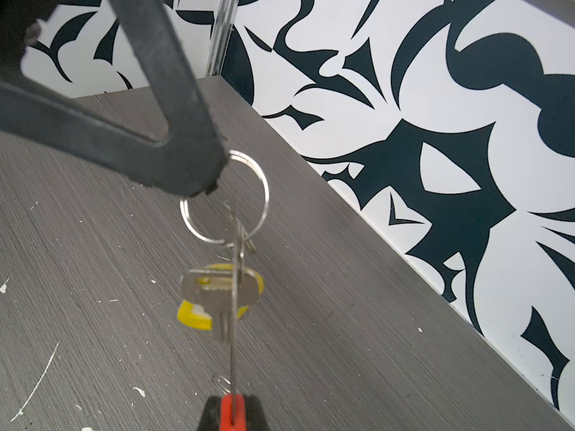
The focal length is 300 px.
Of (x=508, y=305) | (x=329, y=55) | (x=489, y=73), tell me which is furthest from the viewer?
(x=329, y=55)

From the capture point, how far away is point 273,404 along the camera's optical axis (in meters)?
0.373

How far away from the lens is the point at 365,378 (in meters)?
0.454

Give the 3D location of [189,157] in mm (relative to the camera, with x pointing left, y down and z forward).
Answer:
(25, -13, 73)

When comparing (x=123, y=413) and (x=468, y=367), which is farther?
(x=468, y=367)

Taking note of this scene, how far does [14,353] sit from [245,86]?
2.414 feet

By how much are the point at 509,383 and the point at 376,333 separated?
255mm

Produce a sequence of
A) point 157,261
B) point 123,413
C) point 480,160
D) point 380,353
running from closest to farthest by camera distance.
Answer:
point 123,413
point 157,261
point 380,353
point 480,160

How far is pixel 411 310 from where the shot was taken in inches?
22.97

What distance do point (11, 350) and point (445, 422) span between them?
58.1cm

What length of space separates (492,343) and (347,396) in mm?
376

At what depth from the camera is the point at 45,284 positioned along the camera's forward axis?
1.083ft

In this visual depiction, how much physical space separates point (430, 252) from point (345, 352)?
0.994 ft

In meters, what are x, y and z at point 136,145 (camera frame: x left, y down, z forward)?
(0.036, -0.015, 0.067)

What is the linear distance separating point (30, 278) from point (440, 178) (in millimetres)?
672

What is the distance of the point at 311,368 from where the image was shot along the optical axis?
0.426m

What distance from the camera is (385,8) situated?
59.0cm

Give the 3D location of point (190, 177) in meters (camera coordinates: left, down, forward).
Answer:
(0.025, -0.009, 0.074)

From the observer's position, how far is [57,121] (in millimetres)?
60

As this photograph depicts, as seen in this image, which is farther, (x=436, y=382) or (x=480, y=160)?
(x=480, y=160)

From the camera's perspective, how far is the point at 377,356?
48.8cm

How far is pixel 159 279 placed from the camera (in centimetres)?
40.3

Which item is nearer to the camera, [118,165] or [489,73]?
[118,165]
